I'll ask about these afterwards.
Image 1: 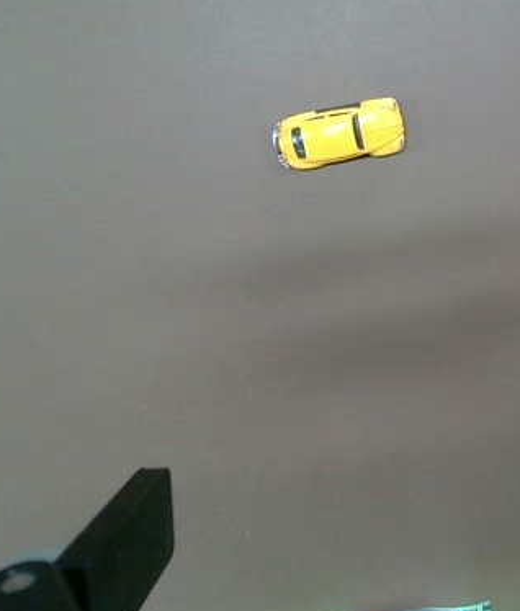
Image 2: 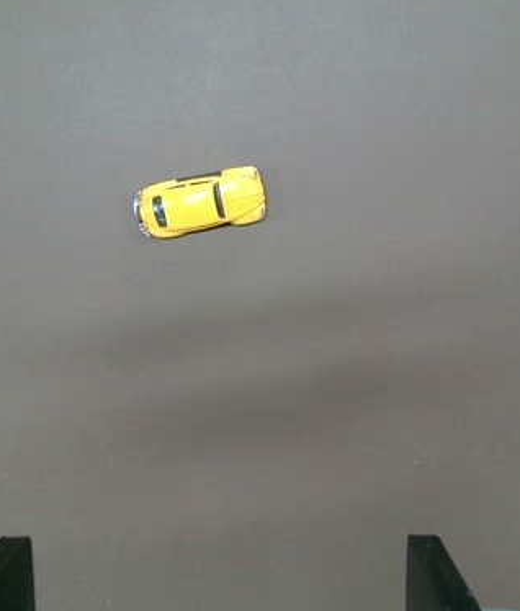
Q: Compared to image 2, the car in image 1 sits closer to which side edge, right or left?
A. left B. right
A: B
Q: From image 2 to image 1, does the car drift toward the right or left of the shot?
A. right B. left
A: A
